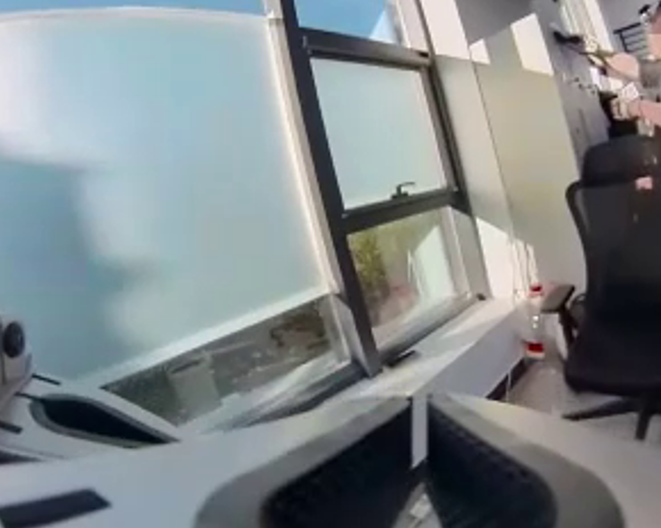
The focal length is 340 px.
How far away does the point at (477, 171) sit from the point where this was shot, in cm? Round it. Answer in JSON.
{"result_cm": 171}

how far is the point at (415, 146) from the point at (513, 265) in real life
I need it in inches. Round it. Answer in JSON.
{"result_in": 33}

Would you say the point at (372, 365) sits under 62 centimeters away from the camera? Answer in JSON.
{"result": false}

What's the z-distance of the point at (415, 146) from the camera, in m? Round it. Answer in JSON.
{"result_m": 1.70}

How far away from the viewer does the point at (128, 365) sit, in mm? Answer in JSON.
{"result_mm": 1087}

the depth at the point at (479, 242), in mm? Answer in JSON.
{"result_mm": 1831}

